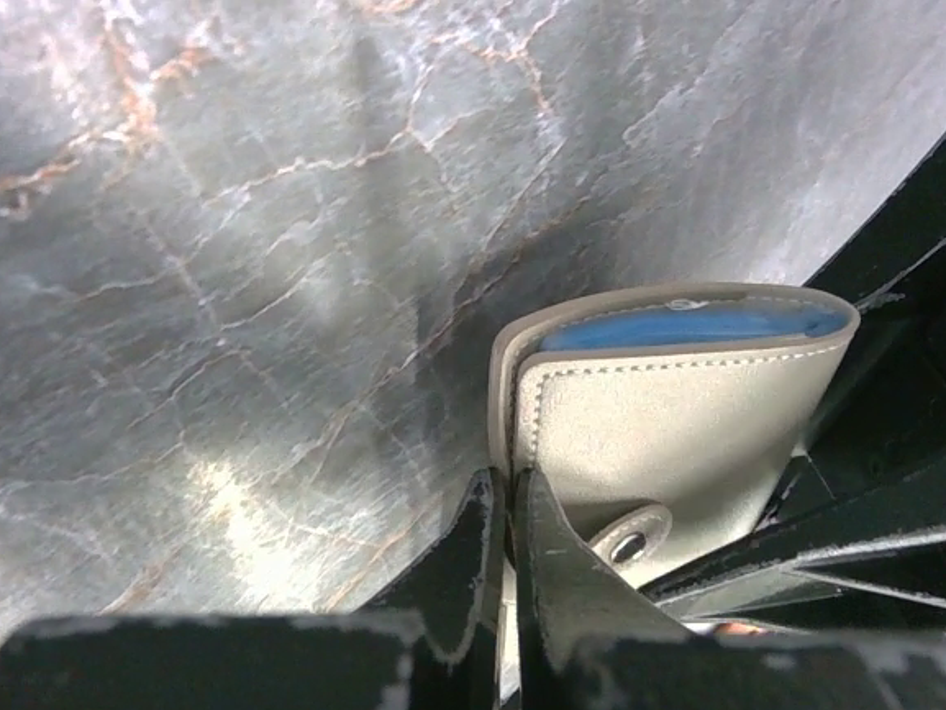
Q: Looking at this frame, how far are the fingertips from the taupe card holder at (x=651, y=410)? Answer in a sentence.
A: Right now, the taupe card holder at (x=651, y=410) is 3.3 cm from the gripper tips.
